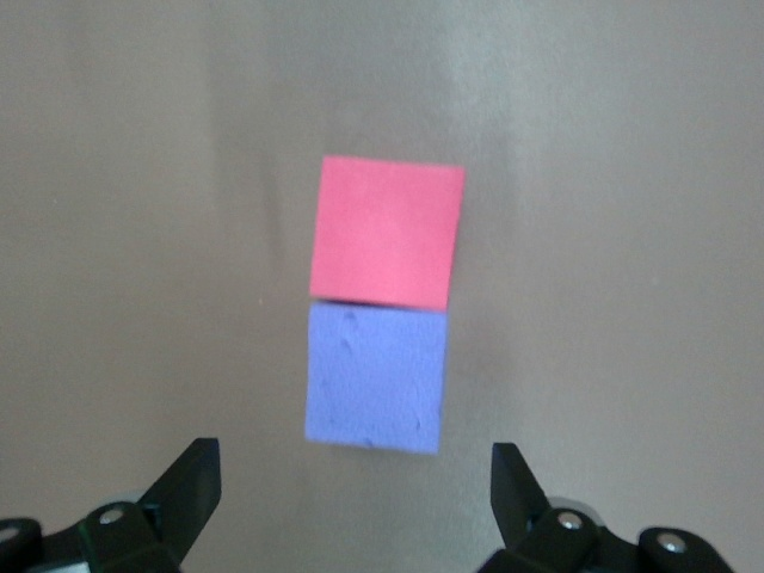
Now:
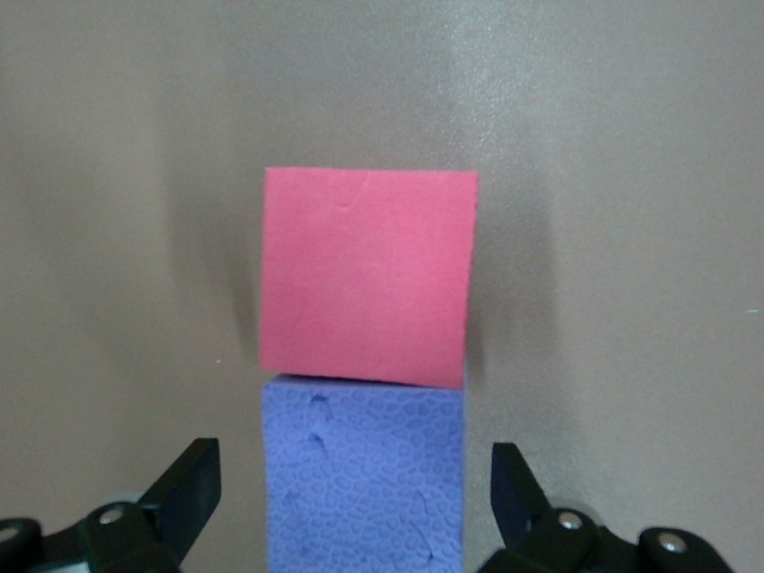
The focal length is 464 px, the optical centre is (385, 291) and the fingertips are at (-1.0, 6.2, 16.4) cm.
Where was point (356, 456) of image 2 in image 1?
[372, 356]
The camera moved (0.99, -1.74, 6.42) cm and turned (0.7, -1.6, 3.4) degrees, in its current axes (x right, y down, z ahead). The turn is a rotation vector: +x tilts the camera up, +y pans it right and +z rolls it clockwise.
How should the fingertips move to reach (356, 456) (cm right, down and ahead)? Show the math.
In image 1: (372, 356)
Lens distortion: small
Corrected for the turn = (372, 356) rotated by (-0.7, 1.6, -3.4) degrees = (389, 362)
Disparity in y = 362 - 456 = -94 px
Pixels from centre = 362 - 291 = 71 px
Depth = (focal length * move down - pixels from centre * move ahead) / disparity = (464 * (-1.74) - 71 * 6.42) / (-94) = (-807.36 - 455.82) / (-94) = -1263.18 / (-94) = 13.4 cm
Right of the camera = (x - centre x) * depth / focal length = (356 - 385) * 13.4 / 464 = -0.8 cm
Down from the camera = (y - centre y) * depth / focal length = (456 - 291) * 13.4 / 464 = 4.8 cm
From the fingertips = (right, down, depth) - fingertips = (-0.8, 4.8, 13.4) - (-1.0, 6.2, 16.4) = (0.2, -1.4, -3.0) cm
Between the fingers? maybe
